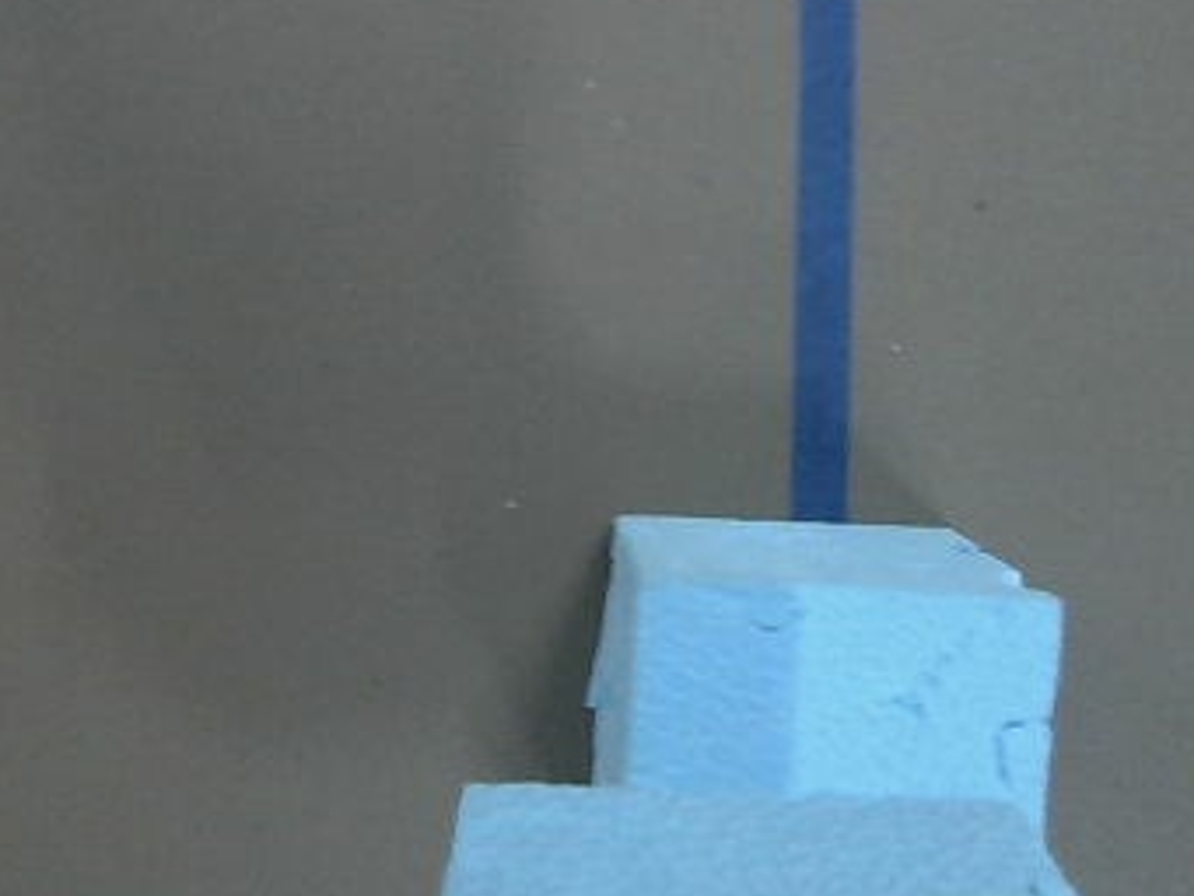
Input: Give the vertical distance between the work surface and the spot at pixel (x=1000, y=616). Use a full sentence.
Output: Relative to the work surface, the height of the spot at pixel (x=1000, y=616) is 62 millimetres.
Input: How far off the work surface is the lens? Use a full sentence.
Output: The lens's height over the work surface is 281 millimetres.
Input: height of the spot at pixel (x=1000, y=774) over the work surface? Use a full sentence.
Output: Measured up from the work surface, the spot at pixel (x=1000, y=774) is at 62 millimetres.
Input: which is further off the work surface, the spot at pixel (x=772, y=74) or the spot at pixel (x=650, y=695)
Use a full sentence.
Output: The one that's higher is the spot at pixel (x=650, y=695).
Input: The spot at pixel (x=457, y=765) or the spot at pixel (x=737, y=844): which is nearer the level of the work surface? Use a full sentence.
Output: Of the spot at pixel (x=457, y=765) and the spot at pixel (x=737, y=844), the spot at pixel (x=457, y=765) is lower.
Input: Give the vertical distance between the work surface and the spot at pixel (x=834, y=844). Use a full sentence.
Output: Relative to the work surface, the height of the spot at pixel (x=834, y=844) is 127 millimetres.
